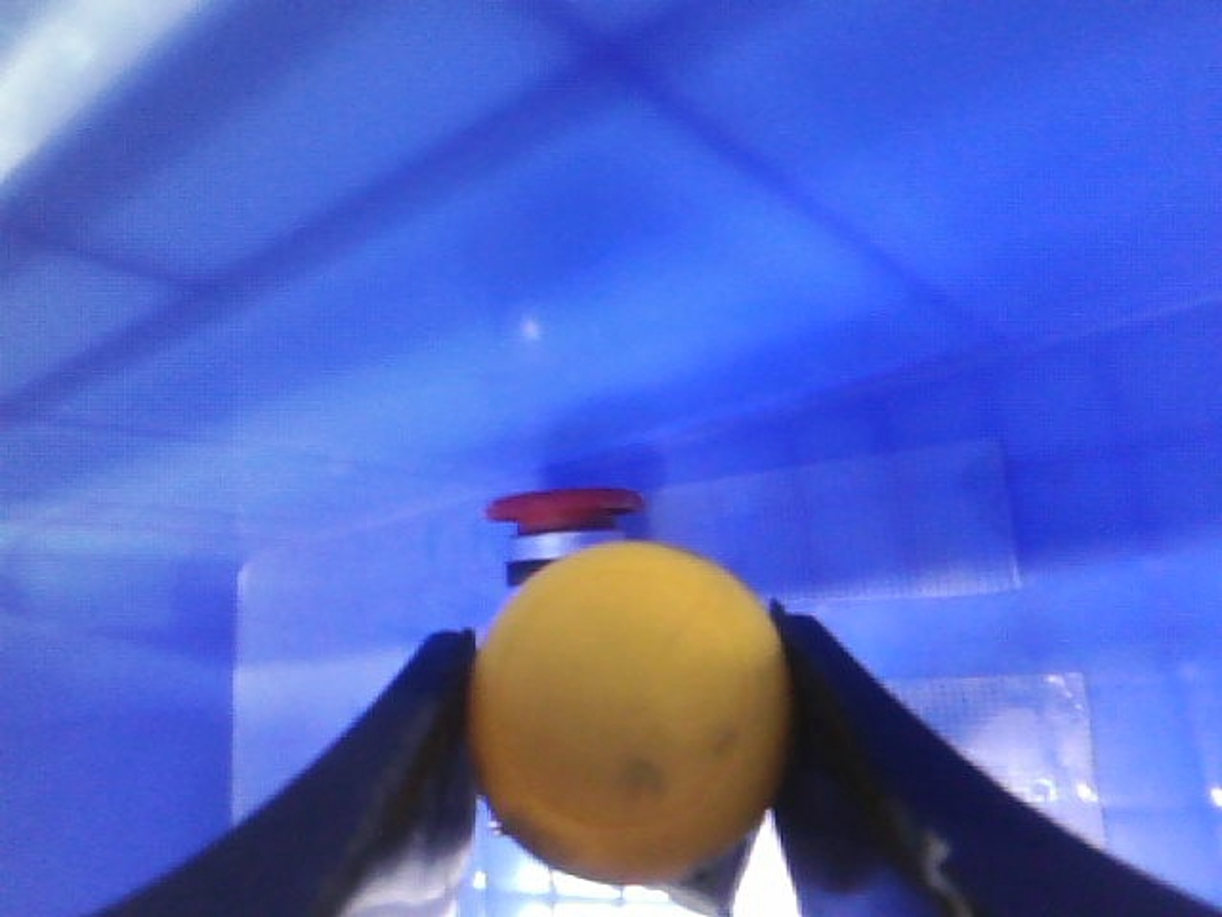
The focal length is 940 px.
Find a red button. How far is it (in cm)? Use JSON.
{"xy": [564, 511], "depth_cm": 21.2}
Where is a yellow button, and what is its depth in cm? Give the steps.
Position in the image: (631, 717)
Endpoints: (472, 700), (788, 725)
Size in the image = √((788 - 472)² + (725 - 700)²) = 317 px
Actual size ≈ 3.5 cm
Depth = focal length · actual size / size in the image = 940 · 3.5 / 317 = 10.4 cm
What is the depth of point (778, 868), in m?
0.207
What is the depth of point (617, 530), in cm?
22.0
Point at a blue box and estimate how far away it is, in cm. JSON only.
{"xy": [860, 251], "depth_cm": 14.2}
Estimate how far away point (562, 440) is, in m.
0.228
